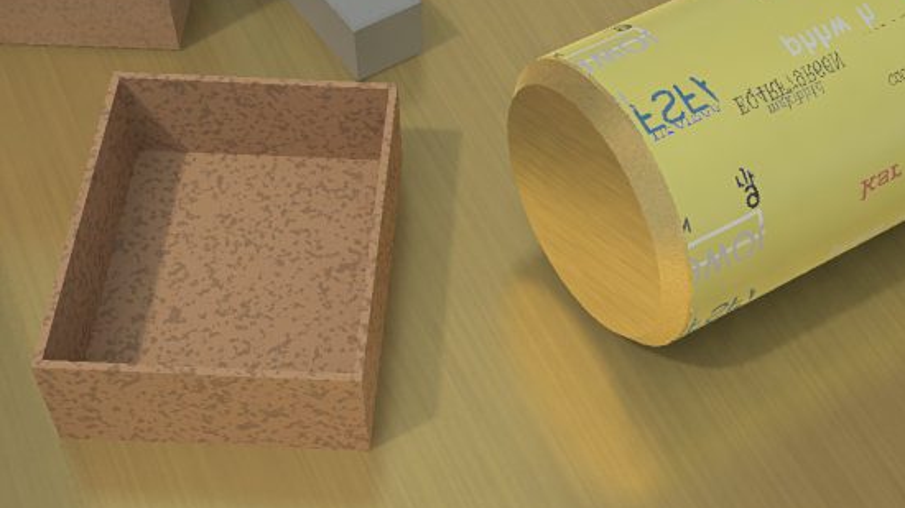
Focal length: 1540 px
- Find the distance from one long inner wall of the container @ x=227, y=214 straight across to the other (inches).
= 2.4
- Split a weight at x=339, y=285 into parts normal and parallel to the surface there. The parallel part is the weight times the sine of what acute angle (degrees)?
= 0
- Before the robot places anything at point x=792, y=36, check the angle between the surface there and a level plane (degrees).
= 9
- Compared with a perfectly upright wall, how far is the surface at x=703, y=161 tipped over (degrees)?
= 55
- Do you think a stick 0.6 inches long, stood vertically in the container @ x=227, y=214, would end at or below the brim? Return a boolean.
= True
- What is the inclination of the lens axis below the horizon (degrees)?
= 51
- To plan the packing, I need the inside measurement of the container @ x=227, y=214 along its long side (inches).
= 3.1
